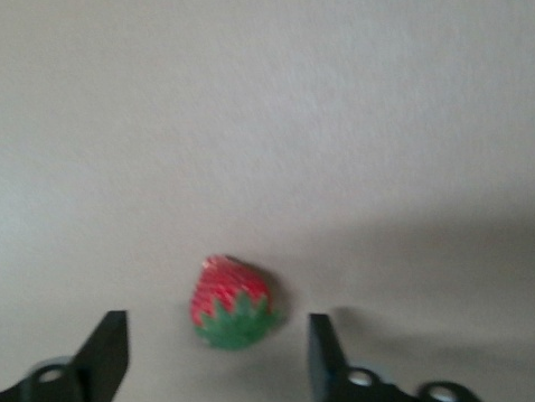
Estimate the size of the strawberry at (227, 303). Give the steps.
Real size ~ 3.6 cm
Endpoints: (193, 293), (277, 319)
Size in pixels = sqrt((277 - 193)**2 + (319 - 293)**2) = 88 px
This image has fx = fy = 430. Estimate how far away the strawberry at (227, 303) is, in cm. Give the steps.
Depth = focal length * real size / size in pixels = 430 * 3.6 / 88 = 17.6 cm
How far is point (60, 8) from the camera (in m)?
0.211
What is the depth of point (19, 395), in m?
0.108
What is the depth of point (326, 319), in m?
0.145
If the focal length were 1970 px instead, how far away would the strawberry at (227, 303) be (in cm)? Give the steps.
Depth = focal length * real size / size in pixels = 1970 * 3.6 / 88 = 80.6 cm
